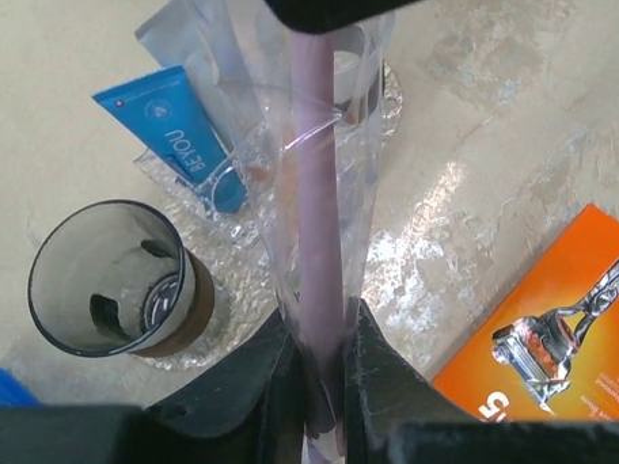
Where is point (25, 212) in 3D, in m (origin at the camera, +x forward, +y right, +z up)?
(0.430, -0.221, 0.016)

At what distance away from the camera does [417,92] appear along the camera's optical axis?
16.24 inches

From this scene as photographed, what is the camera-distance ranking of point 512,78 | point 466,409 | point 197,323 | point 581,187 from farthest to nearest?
point 512,78
point 581,187
point 197,323
point 466,409

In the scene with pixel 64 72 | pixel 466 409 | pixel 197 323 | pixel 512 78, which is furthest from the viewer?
pixel 64 72

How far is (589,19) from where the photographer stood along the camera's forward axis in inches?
16.18

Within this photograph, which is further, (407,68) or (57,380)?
(407,68)

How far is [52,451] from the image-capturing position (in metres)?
0.039

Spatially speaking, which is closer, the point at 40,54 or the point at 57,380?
the point at 57,380

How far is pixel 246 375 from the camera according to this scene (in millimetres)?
90

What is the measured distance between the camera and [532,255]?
359 millimetres

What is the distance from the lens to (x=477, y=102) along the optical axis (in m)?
0.402

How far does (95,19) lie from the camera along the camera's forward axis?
1.586 feet

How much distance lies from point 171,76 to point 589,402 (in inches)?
11.77

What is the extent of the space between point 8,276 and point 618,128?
47.2 cm

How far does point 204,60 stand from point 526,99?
0.254m

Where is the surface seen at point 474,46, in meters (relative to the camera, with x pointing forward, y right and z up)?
(0.418, 0.135, 0.152)

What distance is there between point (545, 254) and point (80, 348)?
0.278 m

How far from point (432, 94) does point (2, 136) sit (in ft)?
1.166

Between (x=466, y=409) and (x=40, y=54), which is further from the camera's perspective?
(x=40, y=54)

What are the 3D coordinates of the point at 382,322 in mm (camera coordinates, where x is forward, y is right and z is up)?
(117, 16, -20)

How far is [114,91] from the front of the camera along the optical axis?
264 millimetres

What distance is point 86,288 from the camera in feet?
1.039

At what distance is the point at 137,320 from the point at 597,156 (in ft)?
1.137
